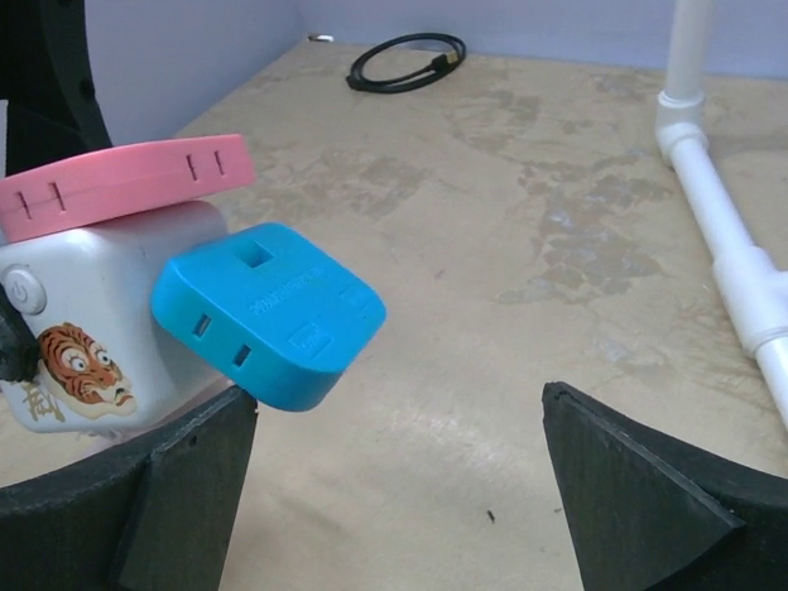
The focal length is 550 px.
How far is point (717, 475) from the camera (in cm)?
8.5
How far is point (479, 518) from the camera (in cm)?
29.5
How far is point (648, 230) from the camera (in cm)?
40.7
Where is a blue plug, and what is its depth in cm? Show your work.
Location: (264, 315)
Endpoints: (191, 251), (346, 367)
Size in the image = sqrt((346 - 191)^2 + (367 - 251)^2) = 194 px
Physical size ≈ 5.2 cm
Distance from the camera = focal length * physical size / size in the image = 550 * 5.2 / 194 = 14.7 cm
